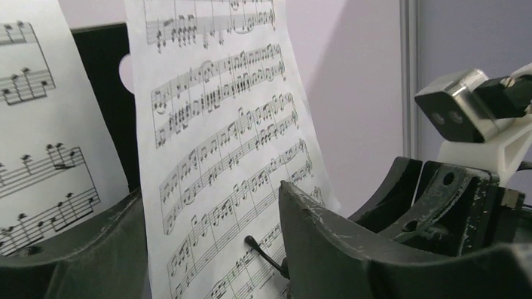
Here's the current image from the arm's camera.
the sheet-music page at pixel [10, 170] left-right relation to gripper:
left
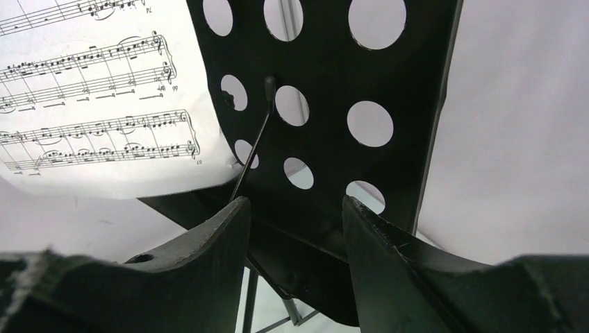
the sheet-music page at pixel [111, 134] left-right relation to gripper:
left
